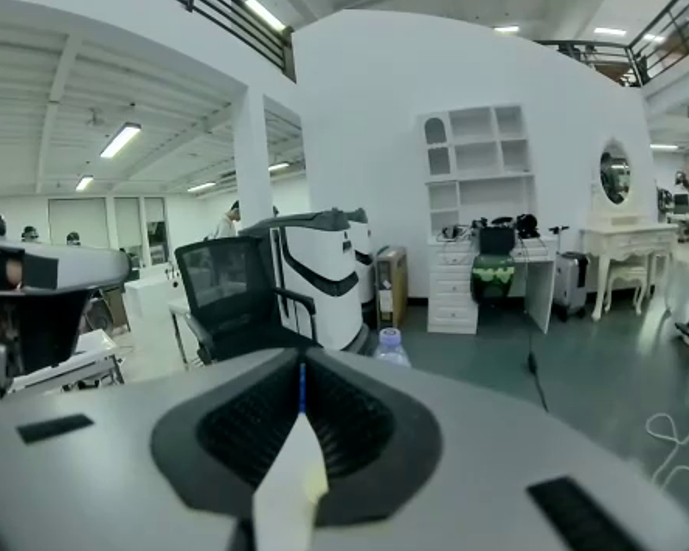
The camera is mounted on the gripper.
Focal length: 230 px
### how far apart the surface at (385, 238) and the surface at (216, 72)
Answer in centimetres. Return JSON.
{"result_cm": 220}

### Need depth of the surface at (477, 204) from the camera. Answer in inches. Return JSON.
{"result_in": 77}

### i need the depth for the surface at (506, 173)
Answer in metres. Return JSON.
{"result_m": 1.75}

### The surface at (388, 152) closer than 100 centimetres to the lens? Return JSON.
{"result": false}

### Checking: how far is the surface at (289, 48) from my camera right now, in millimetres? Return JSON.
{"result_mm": 2206}

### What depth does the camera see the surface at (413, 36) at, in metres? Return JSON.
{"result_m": 1.67}

